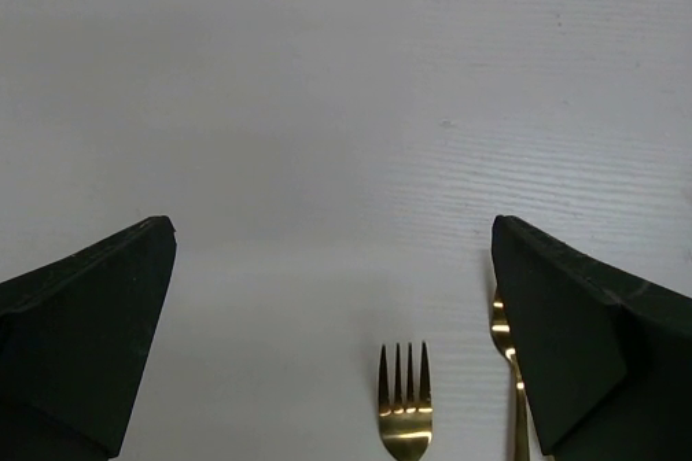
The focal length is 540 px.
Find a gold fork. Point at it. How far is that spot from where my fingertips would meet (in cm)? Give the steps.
Where the fingertips would meet: pixel (328, 228), depth: about 14.9 cm
Gold fork: pixel (405, 412), depth: about 23.6 cm
Ahead = object depth - fingertip depth = 23.6 - 14.9 = 8.7 cm
Right of the fingertips: about 3.0 cm
Down from the fingertips: about 9.1 cm
Distance = sqrt(ahead^2 + right^2 + down^2) = sqrt(8.7^2 + 3.0^2 + 9.1^2) = 12.9 cm
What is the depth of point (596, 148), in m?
0.264
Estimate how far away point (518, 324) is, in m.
0.128
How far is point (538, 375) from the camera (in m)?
0.115
